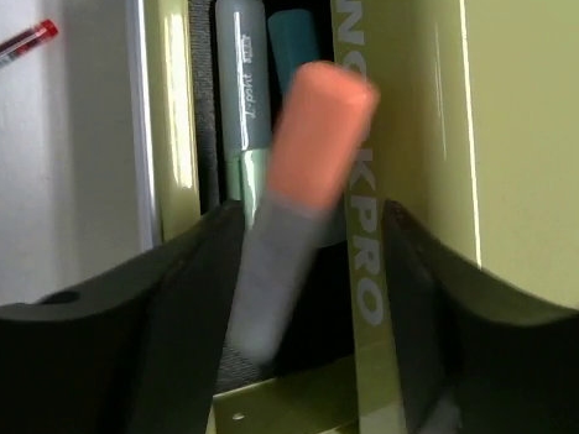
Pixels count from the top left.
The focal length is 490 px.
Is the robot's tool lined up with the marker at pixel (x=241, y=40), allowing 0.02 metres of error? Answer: No
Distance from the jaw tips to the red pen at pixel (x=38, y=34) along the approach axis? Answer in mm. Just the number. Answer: 135
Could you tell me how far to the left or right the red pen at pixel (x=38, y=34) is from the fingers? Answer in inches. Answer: left 6.1
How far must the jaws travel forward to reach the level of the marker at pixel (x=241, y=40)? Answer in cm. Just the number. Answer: 10.1
